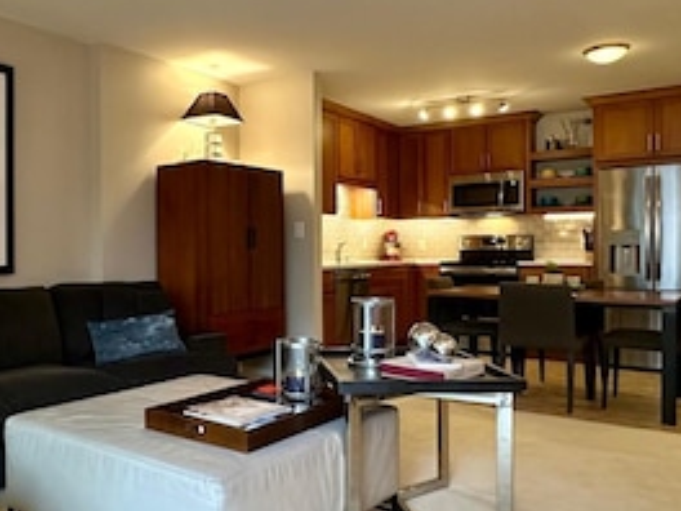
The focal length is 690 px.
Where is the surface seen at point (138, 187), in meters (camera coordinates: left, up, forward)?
(1.46, 0.49, 4.70)

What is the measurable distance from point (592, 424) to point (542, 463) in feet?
3.29

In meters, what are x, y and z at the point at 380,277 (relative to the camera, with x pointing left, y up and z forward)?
(-0.34, -0.22, 6.98)

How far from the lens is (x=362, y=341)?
2.62 meters

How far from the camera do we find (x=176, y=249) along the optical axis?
4669 millimetres

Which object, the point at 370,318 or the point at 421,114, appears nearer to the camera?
the point at 370,318

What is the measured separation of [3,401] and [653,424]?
3763 millimetres

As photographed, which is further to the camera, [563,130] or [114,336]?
[563,130]

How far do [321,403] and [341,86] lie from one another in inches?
155

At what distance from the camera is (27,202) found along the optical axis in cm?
401

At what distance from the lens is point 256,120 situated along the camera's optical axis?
18.5ft

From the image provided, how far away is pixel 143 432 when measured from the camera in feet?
7.36

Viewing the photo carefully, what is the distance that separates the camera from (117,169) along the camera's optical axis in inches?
178

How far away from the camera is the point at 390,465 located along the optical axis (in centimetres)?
275

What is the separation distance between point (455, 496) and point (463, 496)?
0.11 feet

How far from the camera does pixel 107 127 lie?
4429 mm

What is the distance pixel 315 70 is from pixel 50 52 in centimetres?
202

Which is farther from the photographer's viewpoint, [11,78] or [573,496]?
[11,78]

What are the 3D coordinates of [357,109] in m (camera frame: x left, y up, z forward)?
(-0.11, 1.43, 6.84)

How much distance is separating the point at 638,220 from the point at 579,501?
3.87 m

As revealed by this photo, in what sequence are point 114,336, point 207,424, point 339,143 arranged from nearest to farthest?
point 207,424 < point 114,336 < point 339,143

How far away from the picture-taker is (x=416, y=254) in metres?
8.17

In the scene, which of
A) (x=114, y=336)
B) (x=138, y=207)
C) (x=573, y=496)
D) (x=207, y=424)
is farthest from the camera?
(x=138, y=207)
